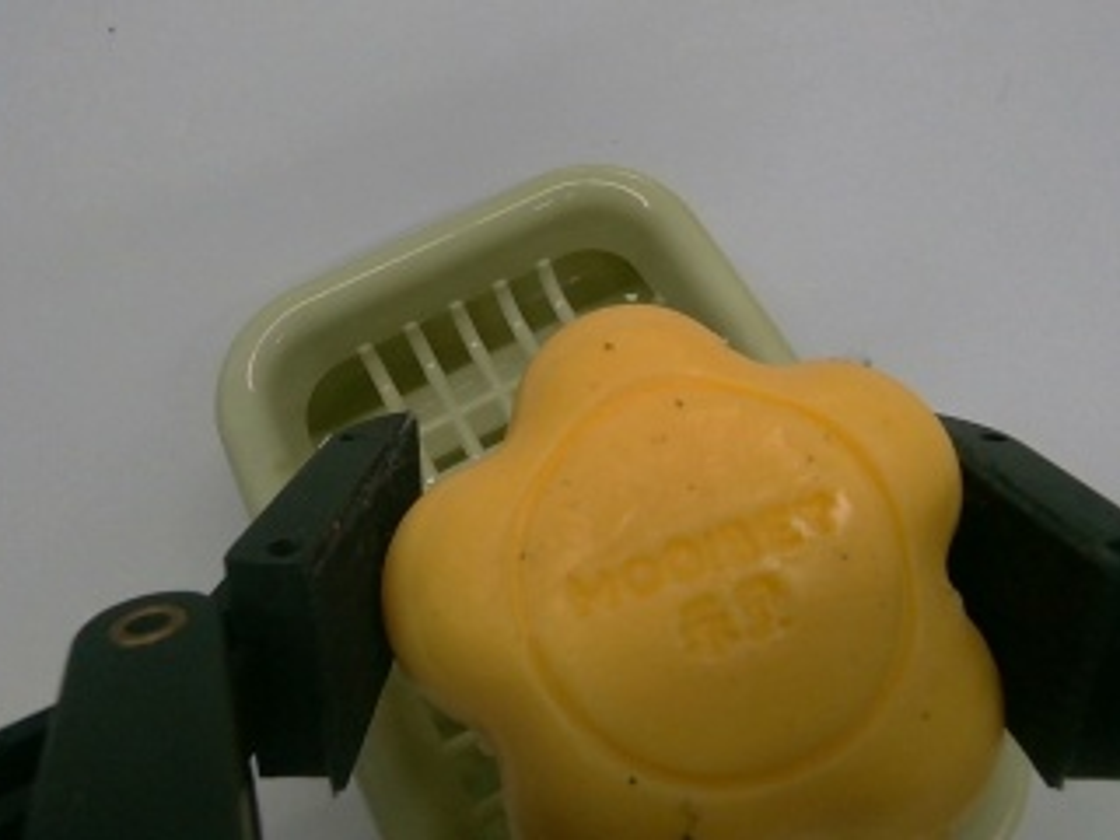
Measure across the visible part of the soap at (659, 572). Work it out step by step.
Actual size ≈ 5.4 cm
Endpoints: (386, 572), (943, 572)
Apparent size = 943 − 386 = 557 px
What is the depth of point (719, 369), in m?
0.075
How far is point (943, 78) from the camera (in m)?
0.177
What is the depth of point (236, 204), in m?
0.164
